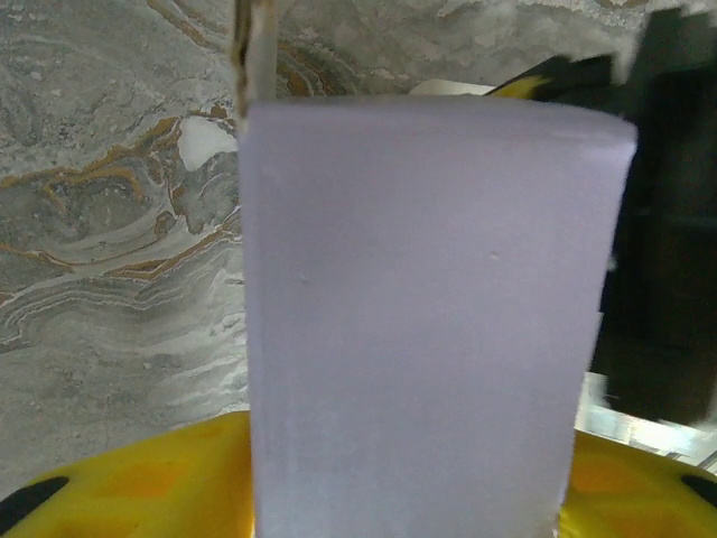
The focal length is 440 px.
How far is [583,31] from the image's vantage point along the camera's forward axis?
8.11 inches

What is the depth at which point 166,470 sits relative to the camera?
0.227 ft

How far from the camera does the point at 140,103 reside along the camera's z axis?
15.3 centimetres

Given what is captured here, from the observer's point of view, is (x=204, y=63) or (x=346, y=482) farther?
(x=204, y=63)

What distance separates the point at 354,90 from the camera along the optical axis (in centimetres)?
17.7

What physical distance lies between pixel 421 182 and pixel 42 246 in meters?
0.158

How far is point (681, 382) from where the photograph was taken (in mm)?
72

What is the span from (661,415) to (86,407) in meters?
0.187

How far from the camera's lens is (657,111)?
8.5 cm

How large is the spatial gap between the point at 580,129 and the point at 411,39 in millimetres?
155

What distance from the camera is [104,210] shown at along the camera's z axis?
0.157m

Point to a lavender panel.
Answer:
(426, 314)

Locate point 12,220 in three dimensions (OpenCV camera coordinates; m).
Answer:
(-0.120, -0.017, 0.148)

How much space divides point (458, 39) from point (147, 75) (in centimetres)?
12.5

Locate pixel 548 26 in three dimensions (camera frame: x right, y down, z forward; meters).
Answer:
(0.084, -0.111, 0.199)

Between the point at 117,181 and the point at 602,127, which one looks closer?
the point at 602,127

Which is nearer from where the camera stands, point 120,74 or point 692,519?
point 692,519

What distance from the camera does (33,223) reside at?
15.0 cm
